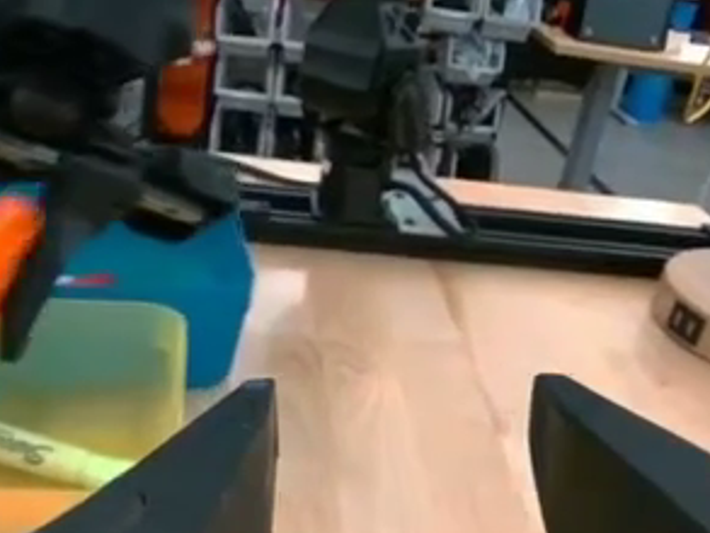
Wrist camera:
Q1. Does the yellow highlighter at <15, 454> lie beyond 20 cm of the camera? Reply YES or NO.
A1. YES

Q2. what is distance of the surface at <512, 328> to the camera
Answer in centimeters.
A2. Close to 53.1 cm.

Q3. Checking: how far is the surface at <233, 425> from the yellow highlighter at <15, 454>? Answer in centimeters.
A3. They're about 28.0 cm apart.

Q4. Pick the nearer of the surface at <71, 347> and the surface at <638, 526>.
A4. It looks like the surface at <638, 526> is nearer.

